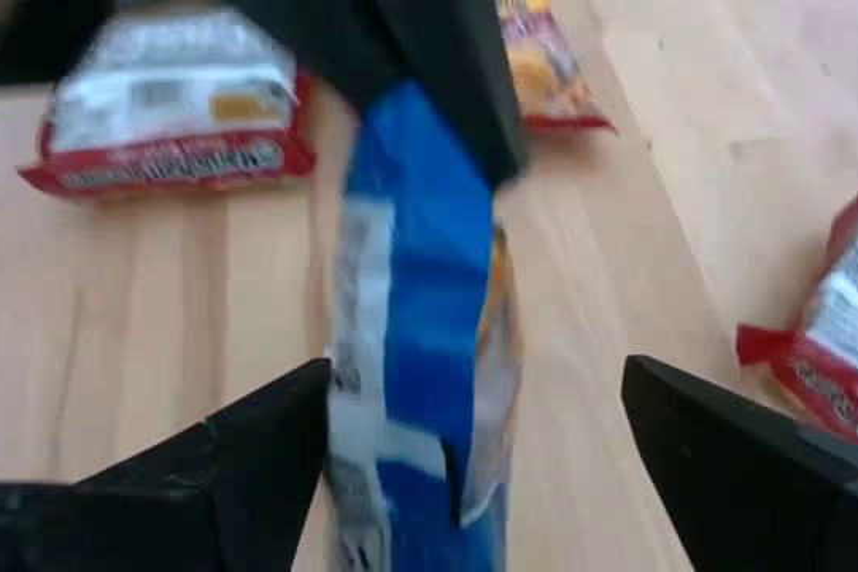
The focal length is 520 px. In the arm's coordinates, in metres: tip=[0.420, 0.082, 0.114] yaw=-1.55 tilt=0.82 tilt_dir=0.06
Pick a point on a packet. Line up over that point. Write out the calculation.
Packet: at (426, 331)
Spot straight below the gripper: (477, 375)
Error right in the picture ≈ -0.008 m
Error up in the picture ≈ -0.006 m (measured parallel to the ground, though from here the point appears above the landing spot)
Picture right, in the arm's axes = (cos(yaw), sin(yaw)) = (cos(-1.55), sin(-1.55)) = (0.021, -1.000)
Picture up, in the arm's axes = (-sin(yaw), cos(yaw)) = (1.000, 0.021)
Move = error right × picture right + error up × picture up = -0.008 × (0.021, -1.000) + (-0.006) × (1.000, 0.021) = (-0.006, 0.008) m
Goal = tip + move = (0.420, 0.082) + (-0.006, 0.008) = (0.414, 0.090) m
Length of the move = √((-0.006)² + 0.008²) = 0.010 m
Lined up already (within 0.02 m)? 0.010 < 0.02, so yes
